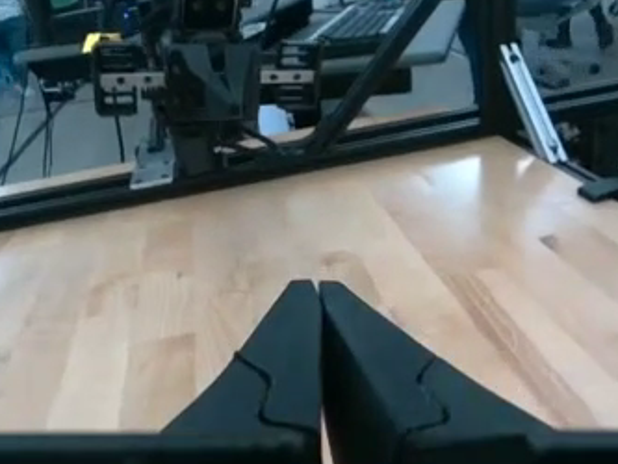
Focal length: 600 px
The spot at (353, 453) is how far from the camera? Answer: Looks like 8.1 cm.
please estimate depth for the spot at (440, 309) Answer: About 43.0 cm.
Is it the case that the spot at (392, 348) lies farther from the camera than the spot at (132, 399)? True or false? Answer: false
